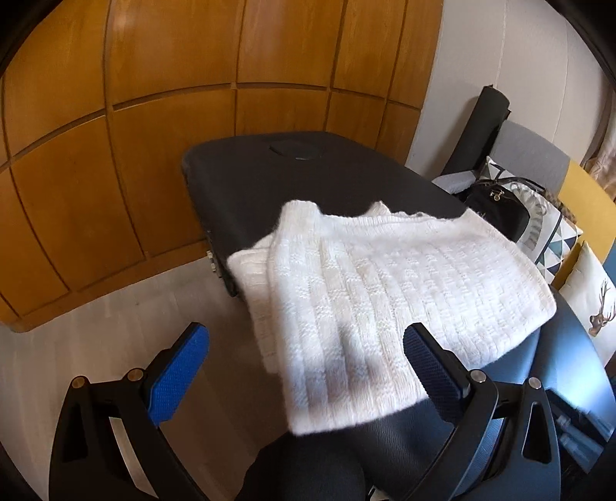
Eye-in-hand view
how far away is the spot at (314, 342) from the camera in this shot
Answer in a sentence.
Its depth is about 18.2 cm.

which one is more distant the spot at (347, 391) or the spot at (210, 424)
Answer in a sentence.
The spot at (210, 424) lies farther out.

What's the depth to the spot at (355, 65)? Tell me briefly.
Looks like 71.4 cm.

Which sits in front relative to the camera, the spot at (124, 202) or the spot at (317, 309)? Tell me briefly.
The spot at (317, 309), it seems.

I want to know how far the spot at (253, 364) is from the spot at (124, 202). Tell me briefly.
About 64.7 cm apart.

